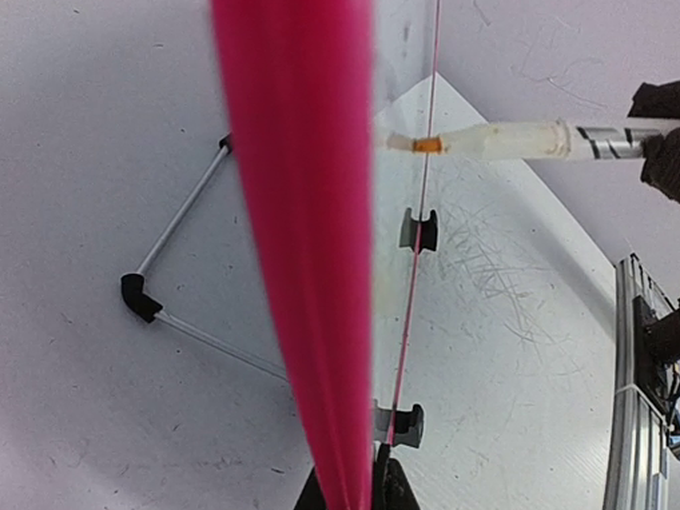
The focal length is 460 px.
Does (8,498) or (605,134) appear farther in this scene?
(8,498)

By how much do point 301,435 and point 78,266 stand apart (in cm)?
14.0

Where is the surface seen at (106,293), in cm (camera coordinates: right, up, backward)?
(-11.4, -1.9, -20.2)

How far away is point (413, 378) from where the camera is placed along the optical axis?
0.280 metres

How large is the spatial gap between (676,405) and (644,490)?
0.631 feet

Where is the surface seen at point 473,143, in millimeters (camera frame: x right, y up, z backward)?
(31, 26, -99)

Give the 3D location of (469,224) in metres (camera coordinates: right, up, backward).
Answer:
(0.125, 0.029, -0.427)

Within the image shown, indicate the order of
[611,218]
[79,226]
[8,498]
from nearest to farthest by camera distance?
[8,498] → [79,226] → [611,218]

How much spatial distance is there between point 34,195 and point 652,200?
0.753 meters

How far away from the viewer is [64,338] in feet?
0.587

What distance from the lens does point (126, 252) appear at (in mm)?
220

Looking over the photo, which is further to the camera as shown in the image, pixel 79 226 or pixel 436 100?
pixel 436 100

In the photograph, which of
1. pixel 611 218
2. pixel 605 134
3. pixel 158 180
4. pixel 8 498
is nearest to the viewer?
pixel 605 134

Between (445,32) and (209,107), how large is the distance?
46.4 cm

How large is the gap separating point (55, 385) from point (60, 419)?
1.6 cm

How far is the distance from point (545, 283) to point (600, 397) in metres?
0.136

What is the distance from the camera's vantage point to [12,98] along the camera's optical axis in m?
0.221

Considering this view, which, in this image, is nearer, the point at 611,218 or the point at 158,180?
the point at 158,180

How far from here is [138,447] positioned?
17.2cm

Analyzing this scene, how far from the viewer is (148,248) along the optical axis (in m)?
0.230

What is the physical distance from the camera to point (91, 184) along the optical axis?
0.747 feet

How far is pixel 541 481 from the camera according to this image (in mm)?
287

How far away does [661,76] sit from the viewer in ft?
1.629
